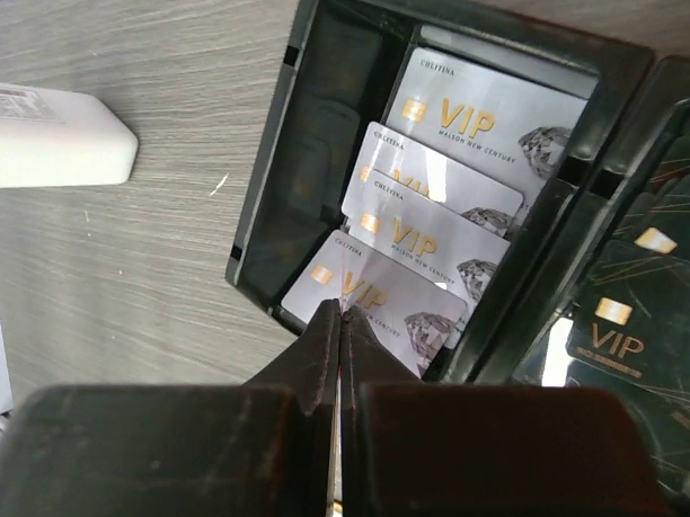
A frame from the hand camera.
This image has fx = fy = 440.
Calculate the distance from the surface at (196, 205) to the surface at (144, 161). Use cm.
6.8 centimetres

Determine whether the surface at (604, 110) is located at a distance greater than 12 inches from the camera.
No

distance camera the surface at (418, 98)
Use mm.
213 millimetres

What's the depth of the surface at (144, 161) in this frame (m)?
0.356 metres

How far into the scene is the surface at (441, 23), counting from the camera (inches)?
5.5 inches

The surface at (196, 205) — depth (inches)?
13.0 inches

